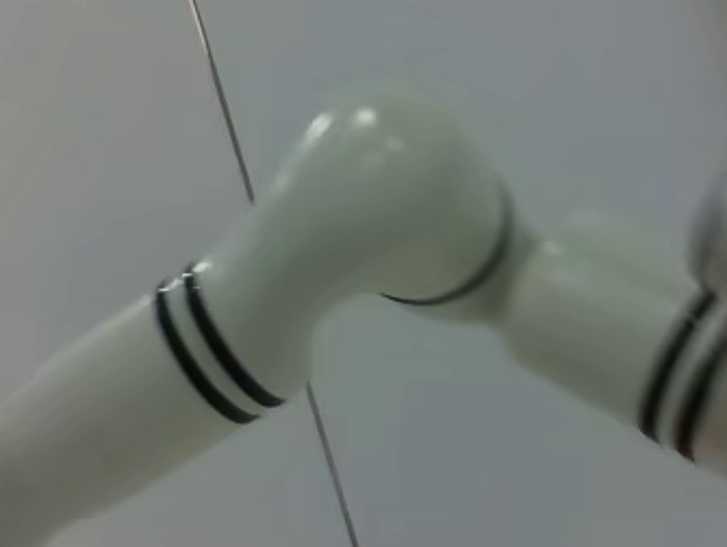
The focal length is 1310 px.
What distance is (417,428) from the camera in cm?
81.5

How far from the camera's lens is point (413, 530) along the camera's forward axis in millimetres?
801

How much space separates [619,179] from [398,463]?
0.243m

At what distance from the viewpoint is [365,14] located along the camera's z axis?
86.4cm

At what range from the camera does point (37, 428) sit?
0.426 m

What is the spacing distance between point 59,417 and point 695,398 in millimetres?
201

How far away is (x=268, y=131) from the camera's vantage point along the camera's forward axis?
32.95 inches

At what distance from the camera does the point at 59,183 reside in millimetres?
808

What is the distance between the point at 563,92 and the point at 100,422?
532mm

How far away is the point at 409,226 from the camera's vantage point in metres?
0.397

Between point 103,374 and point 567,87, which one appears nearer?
point 103,374

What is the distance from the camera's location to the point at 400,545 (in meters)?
0.798

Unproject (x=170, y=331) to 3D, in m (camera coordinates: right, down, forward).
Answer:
(-0.062, 0.018, 0.421)

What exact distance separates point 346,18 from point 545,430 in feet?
0.969

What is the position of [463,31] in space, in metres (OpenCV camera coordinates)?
(0.066, -0.159, 0.875)

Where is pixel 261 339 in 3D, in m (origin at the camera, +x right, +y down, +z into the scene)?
(-0.032, 0.021, 0.416)

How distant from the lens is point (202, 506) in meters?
0.782

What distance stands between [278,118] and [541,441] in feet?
0.867

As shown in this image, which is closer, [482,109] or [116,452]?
[116,452]

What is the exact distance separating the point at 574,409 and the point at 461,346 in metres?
0.083

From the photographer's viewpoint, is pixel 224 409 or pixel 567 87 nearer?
pixel 224 409
